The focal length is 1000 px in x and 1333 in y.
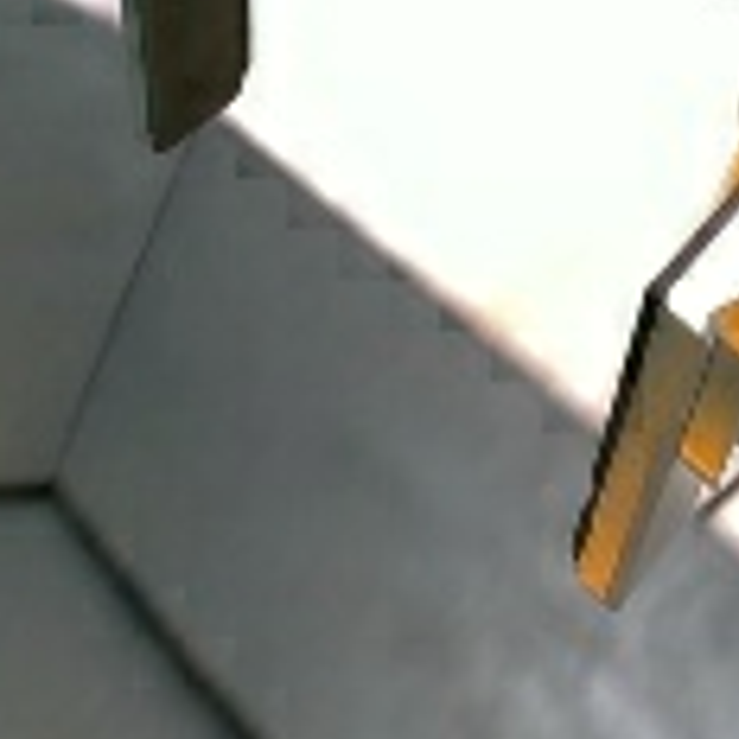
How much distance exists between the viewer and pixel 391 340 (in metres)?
0.524

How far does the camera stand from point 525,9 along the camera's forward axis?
64.2 cm

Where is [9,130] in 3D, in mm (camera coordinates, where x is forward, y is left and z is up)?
(500, 180, 89)

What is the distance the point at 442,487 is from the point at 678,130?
223mm

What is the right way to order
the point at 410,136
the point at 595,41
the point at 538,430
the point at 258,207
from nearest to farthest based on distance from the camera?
the point at 538,430
the point at 258,207
the point at 595,41
the point at 410,136

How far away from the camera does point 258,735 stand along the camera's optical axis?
0.421 metres

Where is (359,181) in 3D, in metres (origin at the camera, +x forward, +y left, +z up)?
(0.686, 0.007, 0.094)

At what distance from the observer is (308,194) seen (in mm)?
583

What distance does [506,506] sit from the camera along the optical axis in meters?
0.472

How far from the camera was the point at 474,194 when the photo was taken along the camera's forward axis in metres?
0.642

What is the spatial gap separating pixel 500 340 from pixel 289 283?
0.381ft

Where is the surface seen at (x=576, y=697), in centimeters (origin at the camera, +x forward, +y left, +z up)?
(42.3, -8.8, -10.5)

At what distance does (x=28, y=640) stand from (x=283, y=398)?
6.38 inches

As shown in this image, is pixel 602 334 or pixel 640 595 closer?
pixel 640 595

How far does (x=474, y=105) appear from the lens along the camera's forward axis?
25.60 inches

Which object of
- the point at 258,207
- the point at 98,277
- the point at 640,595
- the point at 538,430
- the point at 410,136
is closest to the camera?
the point at 640,595

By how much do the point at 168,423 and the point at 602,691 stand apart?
23.4cm

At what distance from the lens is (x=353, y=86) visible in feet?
2.296

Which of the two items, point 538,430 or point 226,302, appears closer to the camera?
point 538,430

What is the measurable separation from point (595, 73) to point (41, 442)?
1.176ft

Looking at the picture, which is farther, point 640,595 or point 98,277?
point 98,277

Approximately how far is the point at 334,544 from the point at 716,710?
175 millimetres

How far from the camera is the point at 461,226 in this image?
644 mm
